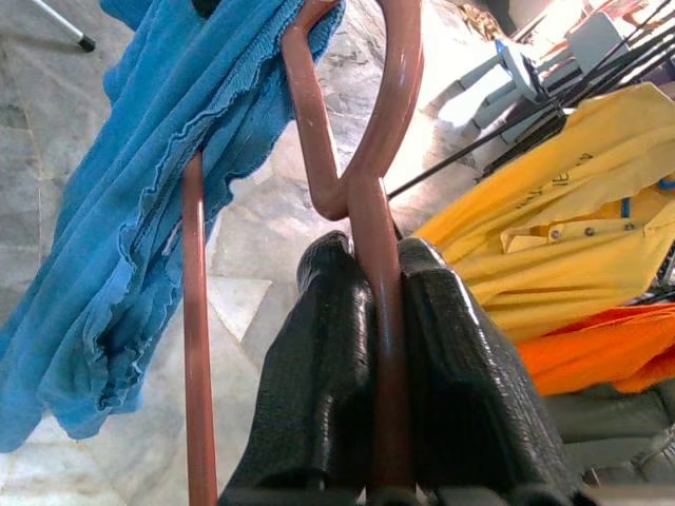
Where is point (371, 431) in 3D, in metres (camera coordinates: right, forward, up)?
(0.005, 0.062, -0.027)

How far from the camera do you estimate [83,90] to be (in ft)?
2.950

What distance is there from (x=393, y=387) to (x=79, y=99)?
1043mm

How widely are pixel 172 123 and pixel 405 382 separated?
120 millimetres

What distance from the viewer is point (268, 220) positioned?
1.041m

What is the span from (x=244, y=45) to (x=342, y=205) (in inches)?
2.86

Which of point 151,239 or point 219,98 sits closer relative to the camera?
point 219,98

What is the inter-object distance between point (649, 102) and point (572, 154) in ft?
0.408

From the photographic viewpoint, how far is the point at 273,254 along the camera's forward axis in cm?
101.0

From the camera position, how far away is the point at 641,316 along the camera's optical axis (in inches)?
21.42

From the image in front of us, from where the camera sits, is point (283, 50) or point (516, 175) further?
point (516, 175)

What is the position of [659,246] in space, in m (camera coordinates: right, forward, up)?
(0.396, 0.521, 0.004)

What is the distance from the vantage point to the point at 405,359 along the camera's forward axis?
0.223 ft

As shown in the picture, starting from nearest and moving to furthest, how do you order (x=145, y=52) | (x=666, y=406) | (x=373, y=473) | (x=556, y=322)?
(x=373, y=473) → (x=145, y=52) → (x=556, y=322) → (x=666, y=406)

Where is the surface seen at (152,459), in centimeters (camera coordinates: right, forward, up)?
(-30.8, 70.3, -34.8)

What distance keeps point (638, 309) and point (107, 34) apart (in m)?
1.175

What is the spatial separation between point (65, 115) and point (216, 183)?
0.904 meters

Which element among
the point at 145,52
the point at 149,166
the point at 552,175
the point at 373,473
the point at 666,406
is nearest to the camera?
the point at 373,473

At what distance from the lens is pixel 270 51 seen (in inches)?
4.84

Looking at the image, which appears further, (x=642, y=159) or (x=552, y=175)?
(x=552, y=175)

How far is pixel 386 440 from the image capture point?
65 mm

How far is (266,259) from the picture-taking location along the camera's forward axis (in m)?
0.992

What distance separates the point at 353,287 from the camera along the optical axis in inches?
2.72
